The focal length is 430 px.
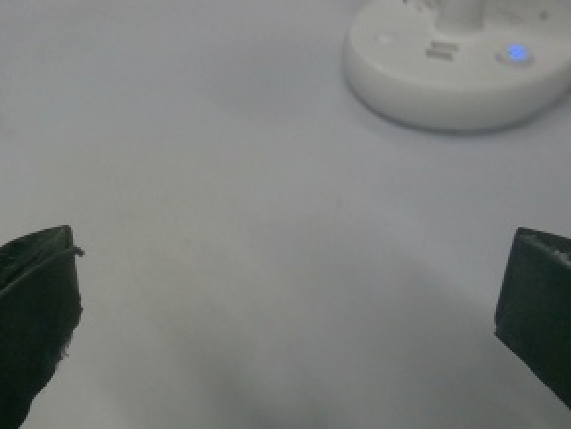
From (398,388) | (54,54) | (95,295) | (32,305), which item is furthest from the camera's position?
(54,54)

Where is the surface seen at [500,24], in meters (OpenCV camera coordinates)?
(0.112, -0.099, 0.236)

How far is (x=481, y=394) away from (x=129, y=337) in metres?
0.129

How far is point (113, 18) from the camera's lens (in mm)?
351

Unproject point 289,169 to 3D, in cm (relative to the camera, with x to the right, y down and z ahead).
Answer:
(0.1, -2.3, 22.3)

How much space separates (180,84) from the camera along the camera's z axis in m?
0.280

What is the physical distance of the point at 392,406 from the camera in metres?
0.147

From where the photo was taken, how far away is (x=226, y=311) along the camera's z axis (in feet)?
0.566

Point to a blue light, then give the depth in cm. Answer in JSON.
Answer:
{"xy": [518, 56], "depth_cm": 21.7}

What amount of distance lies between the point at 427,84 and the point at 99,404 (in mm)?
200

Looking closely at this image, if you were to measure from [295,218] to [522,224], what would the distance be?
9.6cm

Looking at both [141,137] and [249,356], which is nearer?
[249,356]

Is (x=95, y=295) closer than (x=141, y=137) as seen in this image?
Yes

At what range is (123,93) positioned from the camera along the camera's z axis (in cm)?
27.9

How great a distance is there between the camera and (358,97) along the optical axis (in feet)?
0.842

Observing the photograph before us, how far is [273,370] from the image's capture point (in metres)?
0.156

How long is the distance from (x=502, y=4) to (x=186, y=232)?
0.697 feet

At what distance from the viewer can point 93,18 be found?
355mm
